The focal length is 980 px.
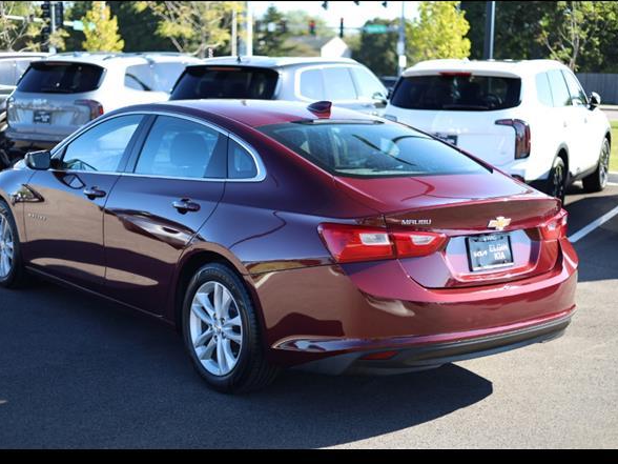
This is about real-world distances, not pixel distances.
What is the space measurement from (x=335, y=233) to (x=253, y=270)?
21.1 inches

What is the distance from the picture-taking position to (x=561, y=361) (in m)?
5.93

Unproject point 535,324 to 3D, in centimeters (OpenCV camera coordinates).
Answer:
(116, 47, 502)

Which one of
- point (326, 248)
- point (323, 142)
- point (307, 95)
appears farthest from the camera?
point (307, 95)

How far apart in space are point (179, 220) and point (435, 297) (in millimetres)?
1657

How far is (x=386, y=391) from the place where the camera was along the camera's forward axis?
5396mm

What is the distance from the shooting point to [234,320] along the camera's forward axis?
17.0 ft

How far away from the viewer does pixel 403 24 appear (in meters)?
55.8

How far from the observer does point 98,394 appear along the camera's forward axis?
17.4 ft

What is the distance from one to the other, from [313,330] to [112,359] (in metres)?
1.72

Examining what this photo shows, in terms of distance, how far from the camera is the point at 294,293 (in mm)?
4822

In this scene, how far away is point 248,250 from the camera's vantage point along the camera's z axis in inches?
198

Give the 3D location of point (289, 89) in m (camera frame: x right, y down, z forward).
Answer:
(-0.22, -1.61, 11.14)

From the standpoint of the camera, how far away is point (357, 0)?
4881mm

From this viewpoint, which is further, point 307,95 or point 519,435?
point 307,95

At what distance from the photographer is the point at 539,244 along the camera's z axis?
5.17m

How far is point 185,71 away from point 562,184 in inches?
182

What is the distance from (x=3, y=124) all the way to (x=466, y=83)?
27.8 feet

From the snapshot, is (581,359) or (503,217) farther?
(581,359)

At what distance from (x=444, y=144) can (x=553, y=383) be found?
1611 mm

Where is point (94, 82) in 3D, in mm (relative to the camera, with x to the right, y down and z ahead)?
(-2805, -1948, 12763)

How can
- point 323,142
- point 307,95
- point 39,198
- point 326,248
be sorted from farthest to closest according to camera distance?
point 307,95
point 39,198
point 323,142
point 326,248
